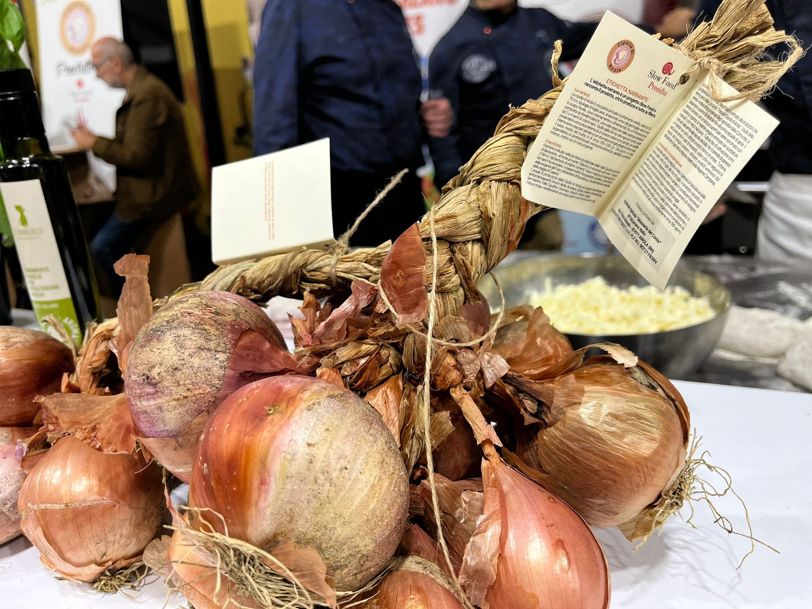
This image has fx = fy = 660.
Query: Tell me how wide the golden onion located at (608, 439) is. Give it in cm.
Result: 7.2 cm.
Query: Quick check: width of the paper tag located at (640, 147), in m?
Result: 0.118 m.
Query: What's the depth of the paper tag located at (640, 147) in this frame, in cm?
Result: 31.7 cm.
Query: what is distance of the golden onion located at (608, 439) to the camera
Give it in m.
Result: 0.291 m.
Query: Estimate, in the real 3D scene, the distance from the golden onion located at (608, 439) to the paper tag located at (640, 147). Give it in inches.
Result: 5.5 in.
